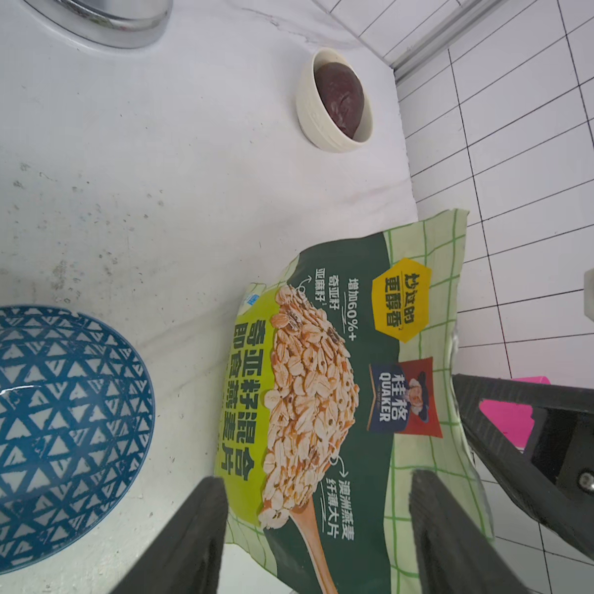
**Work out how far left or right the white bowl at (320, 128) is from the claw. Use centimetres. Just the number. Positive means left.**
-1.9

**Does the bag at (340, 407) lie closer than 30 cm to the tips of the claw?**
Yes.

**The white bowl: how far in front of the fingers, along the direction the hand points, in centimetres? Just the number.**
36.8

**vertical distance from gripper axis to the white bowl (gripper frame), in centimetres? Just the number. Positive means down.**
-7.7

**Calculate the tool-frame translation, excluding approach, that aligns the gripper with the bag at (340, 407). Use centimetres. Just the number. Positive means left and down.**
-2.2, 6.3

